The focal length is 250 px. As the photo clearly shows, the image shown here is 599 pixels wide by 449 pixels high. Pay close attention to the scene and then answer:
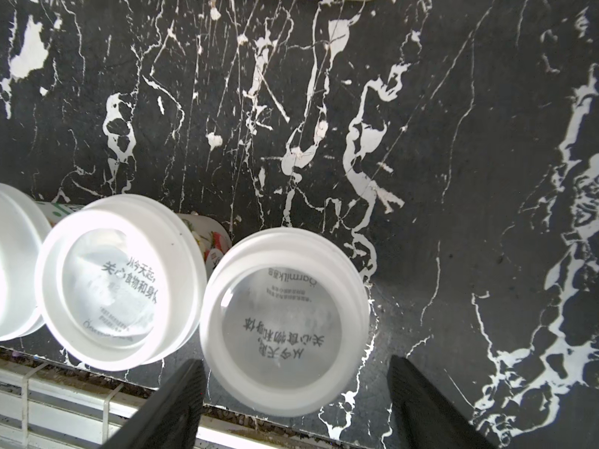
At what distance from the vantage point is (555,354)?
162 millimetres

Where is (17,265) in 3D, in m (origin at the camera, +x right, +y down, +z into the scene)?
(-0.121, 0.017, 0.106)

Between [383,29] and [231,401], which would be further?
[231,401]

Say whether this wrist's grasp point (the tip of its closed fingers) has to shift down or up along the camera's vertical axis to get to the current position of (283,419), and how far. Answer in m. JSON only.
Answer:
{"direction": "down", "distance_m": 0.085}

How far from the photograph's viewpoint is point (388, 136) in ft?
0.523

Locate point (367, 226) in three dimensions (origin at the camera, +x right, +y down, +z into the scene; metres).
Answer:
(0.044, 0.001, 0.166)

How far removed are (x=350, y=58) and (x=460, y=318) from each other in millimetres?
171

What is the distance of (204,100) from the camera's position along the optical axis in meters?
0.169

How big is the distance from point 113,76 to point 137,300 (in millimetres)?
152

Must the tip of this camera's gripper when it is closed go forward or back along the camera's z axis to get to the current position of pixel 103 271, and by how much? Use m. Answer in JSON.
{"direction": "forward", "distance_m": 0.020}

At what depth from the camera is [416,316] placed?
16.9 centimetres

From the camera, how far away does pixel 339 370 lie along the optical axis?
0.094m

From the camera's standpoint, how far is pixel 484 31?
0.487ft

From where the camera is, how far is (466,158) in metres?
0.156

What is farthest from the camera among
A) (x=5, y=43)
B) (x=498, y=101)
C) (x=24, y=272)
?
(x=5, y=43)

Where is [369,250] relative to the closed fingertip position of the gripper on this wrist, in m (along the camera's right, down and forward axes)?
(0.047, -0.036, 0.073)

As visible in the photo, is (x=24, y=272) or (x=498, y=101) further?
(x=498, y=101)

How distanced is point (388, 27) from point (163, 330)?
0.193 metres

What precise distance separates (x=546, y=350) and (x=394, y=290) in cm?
10.1

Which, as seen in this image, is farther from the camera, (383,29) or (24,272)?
(383,29)

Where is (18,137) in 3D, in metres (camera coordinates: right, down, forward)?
(-0.210, -0.061, 0.186)

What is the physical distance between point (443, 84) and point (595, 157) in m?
0.096

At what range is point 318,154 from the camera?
0.542 ft

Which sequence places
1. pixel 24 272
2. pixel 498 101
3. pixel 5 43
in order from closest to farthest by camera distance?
pixel 24 272 → pixel 498 101 → pixel 5 43

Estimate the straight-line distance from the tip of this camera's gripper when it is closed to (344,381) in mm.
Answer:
18

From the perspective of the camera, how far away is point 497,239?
159mm

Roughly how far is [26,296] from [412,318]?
208 millimetres
